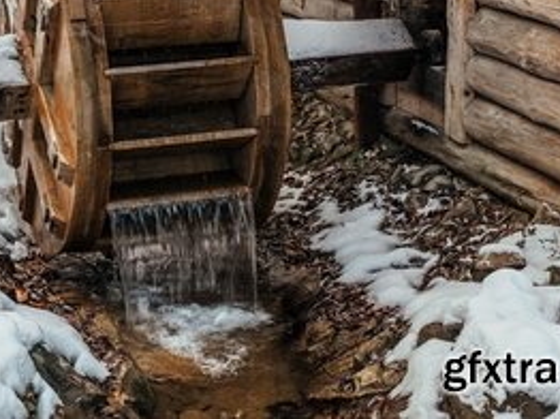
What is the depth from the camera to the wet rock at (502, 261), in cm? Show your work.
Edge pixels: (471, 272), (524, 257)
Actual size parallel to the image plane: about 26.2 cm
Size in the image = sqrt((524 - 471)^2 + (272 - 257)^2) = 55 px
Focal length: about 1230 px
Distance = focal length * actual size / size in the image = 1230 * 26.2 / 55 = 585.9 cm
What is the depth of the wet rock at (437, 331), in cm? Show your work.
Edge pixels: (417, 333), (461, 329)
Actual size parallel to the image plane: about 19.4 cm
Size in the image = sqrt((461 - 417)^2 + (333 - 329)^2) = 44 px
Distance = focal length * actual size / size in the image = 1230 * 19.4 / 44 = 542.3 cm
